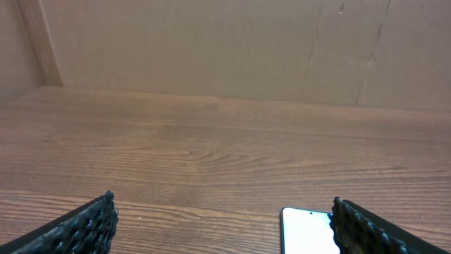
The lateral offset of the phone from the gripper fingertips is 9.7 cm right.
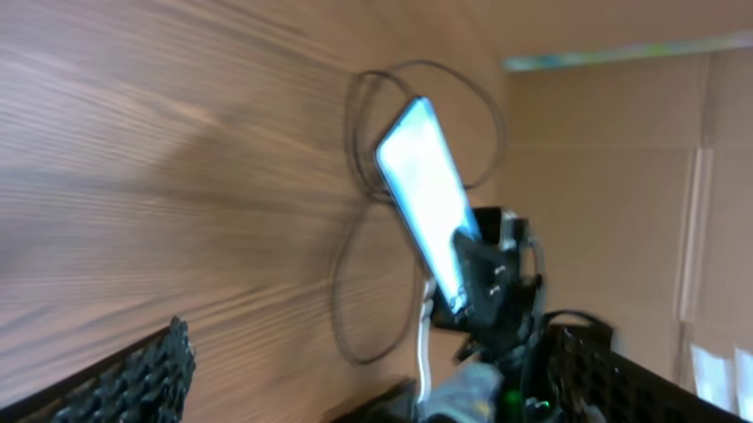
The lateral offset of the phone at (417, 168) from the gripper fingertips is 2.7 cm right.
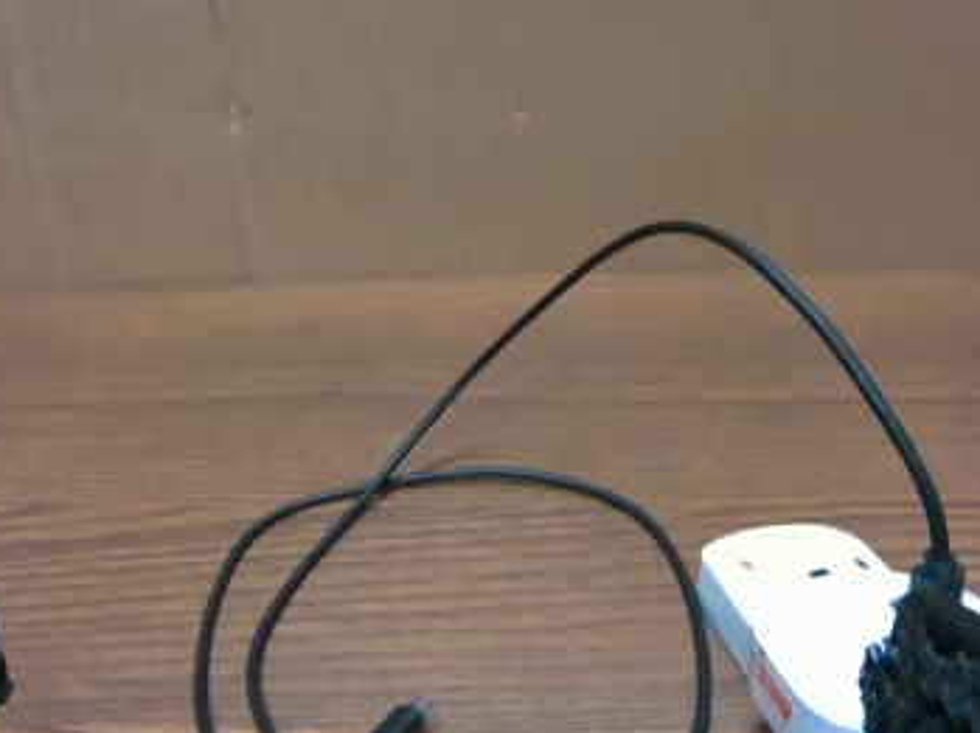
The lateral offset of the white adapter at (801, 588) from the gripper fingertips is 12.3 cm right.
